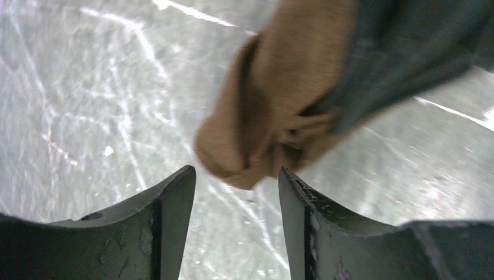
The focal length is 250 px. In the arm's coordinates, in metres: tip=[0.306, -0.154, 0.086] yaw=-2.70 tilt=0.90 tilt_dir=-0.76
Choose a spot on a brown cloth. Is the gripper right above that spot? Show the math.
Brown cloth: at (263, 131)
Spot straight below the gripper: (259, 162)
Gap right in the image ~ -0.003 m
Gap up in the image ~ 0.021 m
Image right, in the arm's axes = (cos(yaw), sin(yaw)) = (cos(-2.70), sin(-2.70)) = (-0.904, -0.427)
Image up, in the arm's axes = (-sin(yaw), cos(yaw)) = (0.427, -0.904)
Move = gap right * image right + gap up * image up = -0.003 * (-0.904, -0.427) + 0.021 * (0.427, -0.904) = (0.012, -0.018) m
Goal = tip + move = (0.306, -0.154) + (0.012, -0.018) = (0.318, -0.172) m
Length of the move = sqrt(0.012**2 + (-0.018)**2) = 0.022 m
Lined up (within 0.02 m)? 0.022 >= 0.02, so no
